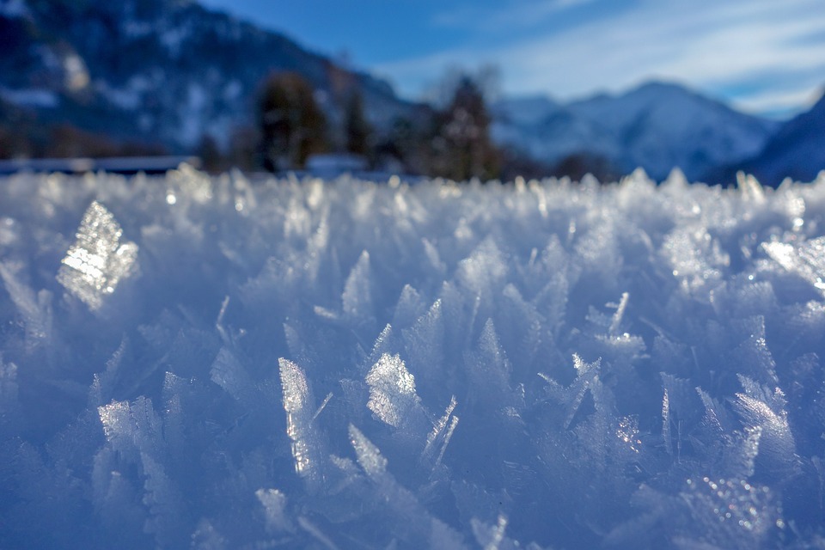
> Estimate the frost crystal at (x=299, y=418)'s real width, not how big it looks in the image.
About 0.4 centimeters across.
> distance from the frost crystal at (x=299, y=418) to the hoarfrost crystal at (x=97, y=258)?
Roughly 5.0 centimeters in a straight line.
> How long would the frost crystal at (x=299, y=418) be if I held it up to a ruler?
Best guess, 2.0 centimeters.
